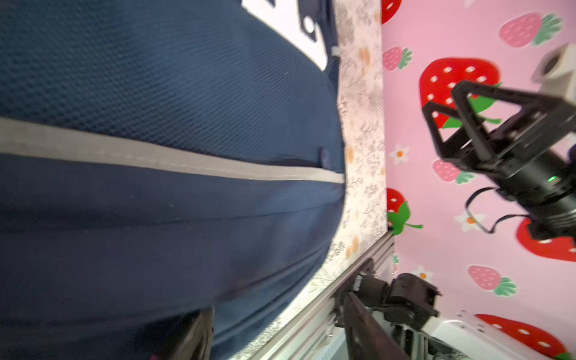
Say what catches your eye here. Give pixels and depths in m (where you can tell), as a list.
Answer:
- student bag (156, 218)
- counter (361, 124): 0.512 m

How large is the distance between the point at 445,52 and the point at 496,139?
53.3cm

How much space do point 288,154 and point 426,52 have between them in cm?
70.7

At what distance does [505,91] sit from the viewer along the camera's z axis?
0.195 metres

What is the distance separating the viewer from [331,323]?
415mm

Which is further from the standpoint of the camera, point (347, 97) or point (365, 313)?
point (347, 97)

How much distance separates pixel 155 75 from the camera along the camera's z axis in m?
0.076

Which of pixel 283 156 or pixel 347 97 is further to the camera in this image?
pixel 347 97

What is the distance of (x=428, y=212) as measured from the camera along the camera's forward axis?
0.628 metres

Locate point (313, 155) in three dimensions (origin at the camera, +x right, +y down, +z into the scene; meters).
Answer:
(0.027, -0.025, 0.164)

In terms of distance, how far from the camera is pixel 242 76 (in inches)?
4.34

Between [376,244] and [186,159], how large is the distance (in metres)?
0.625

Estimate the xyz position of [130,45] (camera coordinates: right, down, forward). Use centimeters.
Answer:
(-5.3, -4.8, 7.2)

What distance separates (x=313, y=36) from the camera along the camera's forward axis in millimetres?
200

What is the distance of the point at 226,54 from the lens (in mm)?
102

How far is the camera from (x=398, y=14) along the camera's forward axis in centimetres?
62.3

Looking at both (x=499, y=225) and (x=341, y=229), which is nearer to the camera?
(x=341, y=229)

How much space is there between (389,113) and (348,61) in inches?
11.98
